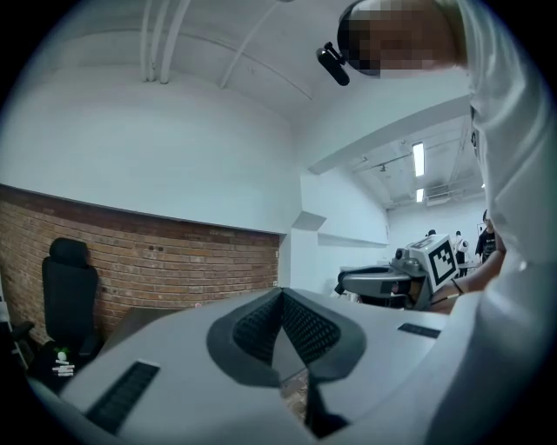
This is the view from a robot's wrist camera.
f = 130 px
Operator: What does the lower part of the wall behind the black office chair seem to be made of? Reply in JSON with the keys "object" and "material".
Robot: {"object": "lower part of the wall", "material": "brick"}
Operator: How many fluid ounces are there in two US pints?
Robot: There are 32 US fluid ounces in two US pints.
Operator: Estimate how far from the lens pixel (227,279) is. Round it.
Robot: It's roughly 1.0 m from the lens.
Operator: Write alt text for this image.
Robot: Wide-angle view past a robotic gripper over a pale table, with a person in white close by on the right.
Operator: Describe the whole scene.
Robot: A dark gripper with textured inner surfaces reaches out over a pale surface in a high-ceilinged indoor space. On the left is a black high-backed chair, and on the right a person in white leans in near a device carrying a black and white square marker. More of the room, with bright ceiling lights, can be seen in the background.
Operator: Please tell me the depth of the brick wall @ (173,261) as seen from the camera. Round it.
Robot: The camera is 0.8 m from the brick wall @ (173,261).
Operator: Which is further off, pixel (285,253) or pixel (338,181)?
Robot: Pixel (338,181), I'd say.
